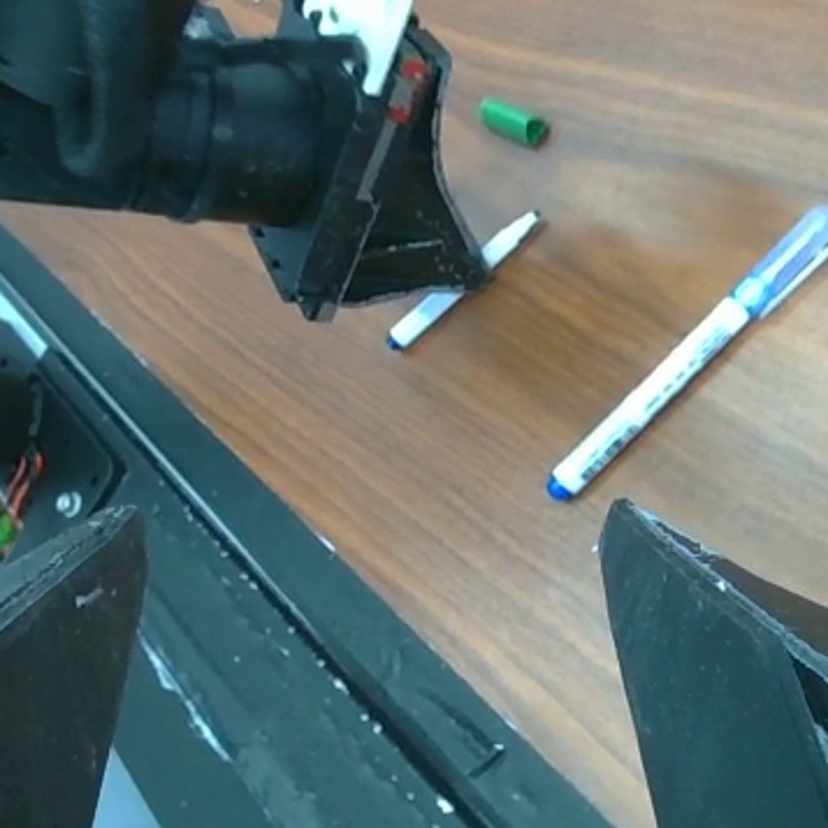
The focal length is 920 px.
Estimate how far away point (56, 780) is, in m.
0.109
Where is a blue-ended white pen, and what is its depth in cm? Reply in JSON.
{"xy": [819, 233], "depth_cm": 30.2}
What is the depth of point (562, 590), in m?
0.330
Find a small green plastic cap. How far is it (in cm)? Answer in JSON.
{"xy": [516, 124], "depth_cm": 38.7}
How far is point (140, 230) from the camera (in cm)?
55.0
